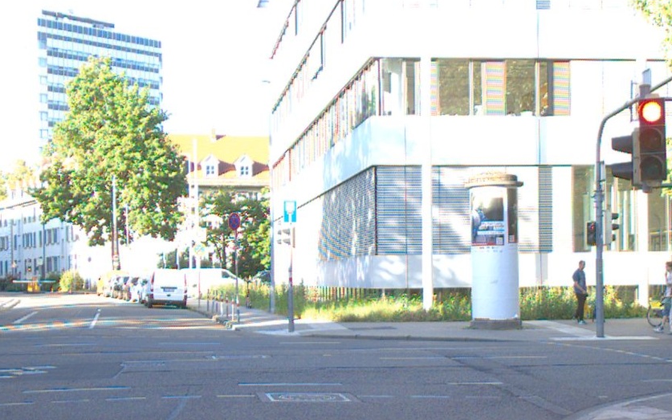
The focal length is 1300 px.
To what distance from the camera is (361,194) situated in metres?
51.0

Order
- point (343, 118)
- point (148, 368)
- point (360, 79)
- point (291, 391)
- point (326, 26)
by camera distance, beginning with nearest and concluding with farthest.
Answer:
point (291, 391) < point (148, 368) < point (360, 79) < point (343, 118) < point (326, 26)

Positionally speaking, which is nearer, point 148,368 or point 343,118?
point 148,368

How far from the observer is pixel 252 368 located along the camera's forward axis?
2144 centimetres

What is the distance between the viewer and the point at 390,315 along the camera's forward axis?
1621 inches

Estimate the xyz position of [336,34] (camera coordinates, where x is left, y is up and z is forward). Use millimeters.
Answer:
(7, 7360, 57781)

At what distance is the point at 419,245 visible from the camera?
1861 inches

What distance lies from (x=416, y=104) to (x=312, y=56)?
20.2 metres

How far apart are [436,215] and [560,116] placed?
5.80 m

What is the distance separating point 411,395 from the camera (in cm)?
1672

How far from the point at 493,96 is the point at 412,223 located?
5.42 meters

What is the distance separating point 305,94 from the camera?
72.2 meters

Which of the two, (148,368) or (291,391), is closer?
(291,391)

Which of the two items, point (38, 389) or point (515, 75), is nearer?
point (38, 389)

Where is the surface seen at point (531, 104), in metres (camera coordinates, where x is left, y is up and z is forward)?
(-7.74, 3.95, 51.56)

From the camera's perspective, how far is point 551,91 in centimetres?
4834

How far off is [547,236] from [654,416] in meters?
34.0

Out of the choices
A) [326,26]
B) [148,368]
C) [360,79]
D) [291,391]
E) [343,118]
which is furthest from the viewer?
[326,26]

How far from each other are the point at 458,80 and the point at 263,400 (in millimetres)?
37899

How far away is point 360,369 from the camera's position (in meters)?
21.1

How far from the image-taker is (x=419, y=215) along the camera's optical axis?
1863 inches

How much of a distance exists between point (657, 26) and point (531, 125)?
797 cm

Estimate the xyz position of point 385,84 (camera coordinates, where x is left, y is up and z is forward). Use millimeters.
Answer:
(-2008, 4753, 52158)
